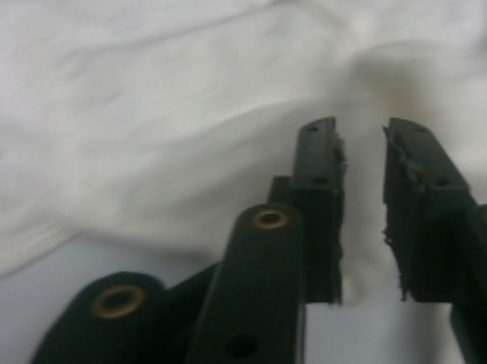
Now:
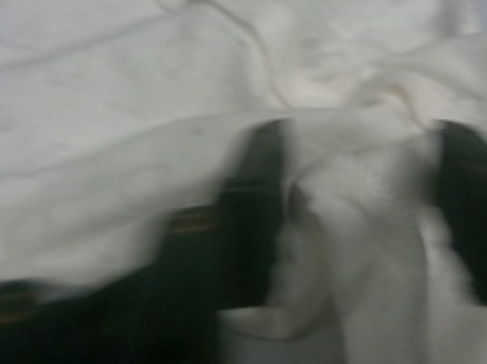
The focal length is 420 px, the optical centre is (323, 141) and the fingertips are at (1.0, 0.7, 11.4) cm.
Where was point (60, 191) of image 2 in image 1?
[166, 162]
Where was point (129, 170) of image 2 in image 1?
[229, 146]
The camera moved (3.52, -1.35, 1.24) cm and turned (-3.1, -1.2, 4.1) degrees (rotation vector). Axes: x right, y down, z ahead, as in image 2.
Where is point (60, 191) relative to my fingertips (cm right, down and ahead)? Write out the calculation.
Match in image 1: (166, 162)
Lens distortion: small
With the camera's turn undone = (166, 162) rotated by (3.1, 1.2, -4.1) degrees = (177, 150)
Disparity in x = 177 - 60 = 117 px
Pixels from centre = 177 - 323 = -146 px
Depth = (focal length * move right - pixels from centre * move ahead) / disparity = (420 * 3.52 - (-146) * 1.24) / 117 = (1478.4 - (-181.04)) / 117 = 1659.44 / 117 = 14.2 cm
Right of the camera = (x - centre x) * depth / focal length = (60 - 323) * 14.2 / 420 = -8.9 cm
Down from the camera = (y - centre y) * depth / focal length = (191 - 141) * 14.2 / 420 = 1.7 cm
Offset = (right, down, depth) - fingertips = (-8.9, 1.7, 14.2) - (1.0, 0.7, 11.4) = (-9.9, 1.0, 2.8) cm
Would the fingertips close on that exact spot? no
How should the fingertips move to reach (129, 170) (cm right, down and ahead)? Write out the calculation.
Match in image 1: (229, 146)
Lens distortion: small
With the camera's turn undone = (229, 146) rotated by (3.1, 1.2, -4.1) degrees = (238, 130)
Disparity in x = 238 - 129 = 109 px
Pixels from centre = 238 - 323 = -85 px
Depth = (focal length * move right - pixels from centre * move ahead) / disparity = (420 * 3.52 - (-85) * 1.24) / 109 = (1478.4 - (-105.4)) / 109 = 1583.8 / 109 = 14.5 cm
Right of the camera = (x - centre x) * depth / focal length = (129 - 323) * 14.5 / 420 = -6.7 cm
Down from the camera = (y - centre y) * depth / focal length = (170 - 141) * 14.5 / 420 = 1.0 cm
Offset = (right, down, depth) - fingertips = (-6.7, 1.0, 14.5) - (1.0, 0.7, 11.4) = (-7.7, 0.3, 3.1) cm
Would the fingertips close on that exact spot? no
